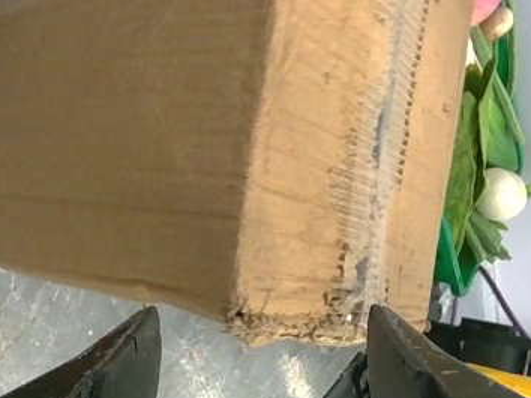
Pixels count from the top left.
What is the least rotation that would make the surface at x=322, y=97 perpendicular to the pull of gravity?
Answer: Approximately 1 deg
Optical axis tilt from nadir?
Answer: Approximately 51 deg
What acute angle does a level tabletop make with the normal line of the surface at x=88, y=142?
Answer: Approximately 0 deg
